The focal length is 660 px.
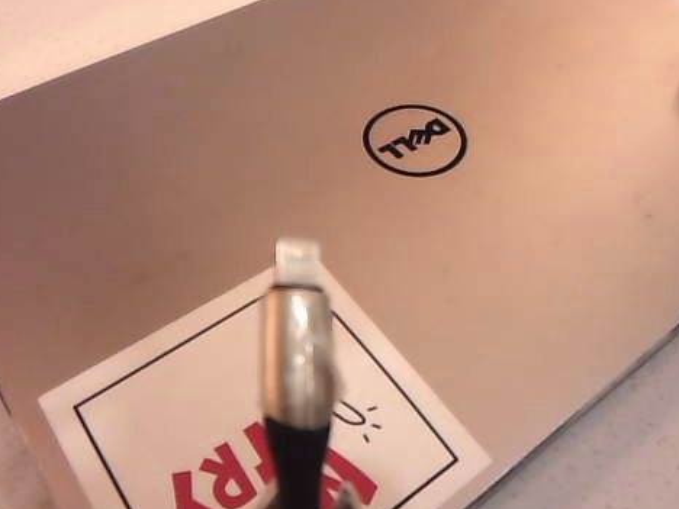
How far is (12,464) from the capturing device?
20.0cm

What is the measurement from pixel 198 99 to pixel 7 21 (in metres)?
0.136

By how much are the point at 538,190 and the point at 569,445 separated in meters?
0.089

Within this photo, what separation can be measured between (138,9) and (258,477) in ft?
0.845

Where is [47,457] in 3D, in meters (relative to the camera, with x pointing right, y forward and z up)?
(-0.077, 0.179, -0.054)

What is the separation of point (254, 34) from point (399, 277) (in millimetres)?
141

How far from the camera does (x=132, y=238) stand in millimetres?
223

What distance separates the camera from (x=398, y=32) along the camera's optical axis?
292 millimetres

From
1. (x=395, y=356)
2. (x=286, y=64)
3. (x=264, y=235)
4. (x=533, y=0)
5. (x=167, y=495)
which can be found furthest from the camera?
(x=533, y=0)

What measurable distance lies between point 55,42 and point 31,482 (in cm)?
21.3

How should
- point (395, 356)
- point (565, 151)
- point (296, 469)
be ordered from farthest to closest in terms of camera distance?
point (565, 151)
point (395, 356)
point (296, 469)

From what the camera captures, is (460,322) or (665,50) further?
(665,50)

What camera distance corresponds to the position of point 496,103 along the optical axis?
0.868 ft

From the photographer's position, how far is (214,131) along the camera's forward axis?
0.833 feet

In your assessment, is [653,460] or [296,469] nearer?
[296,469]

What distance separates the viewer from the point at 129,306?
8.16 inches

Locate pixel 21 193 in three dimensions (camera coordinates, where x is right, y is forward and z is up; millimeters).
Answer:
(-110, 235, 21)

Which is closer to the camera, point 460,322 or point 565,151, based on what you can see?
point 460,322

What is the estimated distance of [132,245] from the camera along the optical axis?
0.727 feet

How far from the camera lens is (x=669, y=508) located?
0.189 m

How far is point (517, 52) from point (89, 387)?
0.215 metres

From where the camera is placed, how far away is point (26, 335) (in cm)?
20.1

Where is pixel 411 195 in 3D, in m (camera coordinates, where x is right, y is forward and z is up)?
(0.026, 0.235, 0.021)
